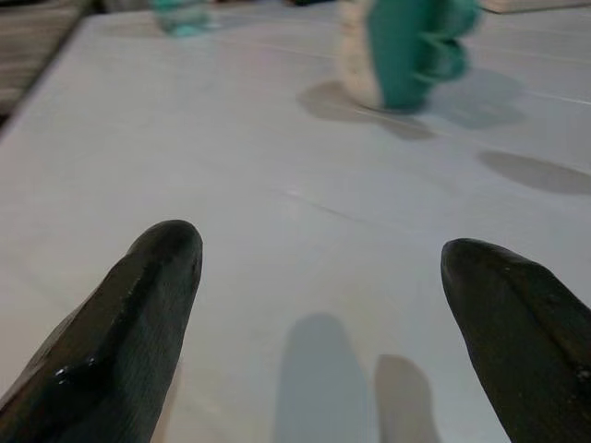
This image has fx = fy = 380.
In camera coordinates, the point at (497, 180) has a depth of 21.2 cm.
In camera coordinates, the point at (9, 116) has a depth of 33.2 cm.
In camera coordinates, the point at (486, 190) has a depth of 20.5 cm.
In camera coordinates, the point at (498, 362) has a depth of 7.6 cm.
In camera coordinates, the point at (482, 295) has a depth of 8.2 cm.
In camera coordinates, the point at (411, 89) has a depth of 25.3 cm.
